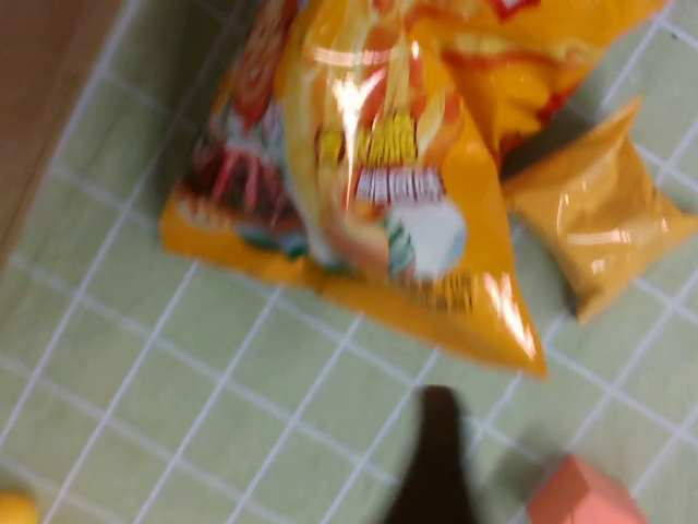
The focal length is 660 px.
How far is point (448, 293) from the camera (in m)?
0.217
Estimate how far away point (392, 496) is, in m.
0.324
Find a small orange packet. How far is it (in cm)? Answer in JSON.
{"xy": [594, 225], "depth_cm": 26.1}
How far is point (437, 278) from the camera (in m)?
0.215
